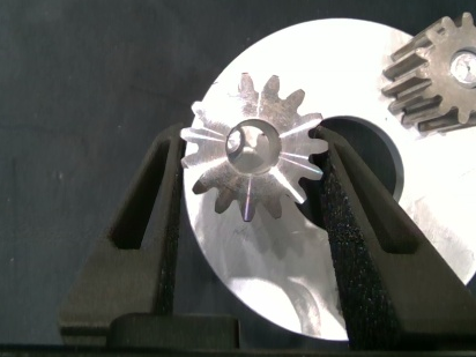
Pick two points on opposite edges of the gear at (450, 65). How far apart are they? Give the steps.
True size ≈ 4.1 cm
Edges: (441, 20), (464, 127)
Apparent size = √((464 − 441)² + (127 − 20)²) = 109 px
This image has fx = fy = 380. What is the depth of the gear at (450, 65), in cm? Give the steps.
Distance from the camera = focal length × true size / apparent size = 380 × 4.1 / 109 = 14.3 cm
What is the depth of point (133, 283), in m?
0.070
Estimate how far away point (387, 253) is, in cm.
7.7
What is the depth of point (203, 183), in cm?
10.5
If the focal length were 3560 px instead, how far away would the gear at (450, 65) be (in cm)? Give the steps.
Distance from the camera = focal length × true size / apparent size = 3560 × 4.1 / 109 = 133.9 cm
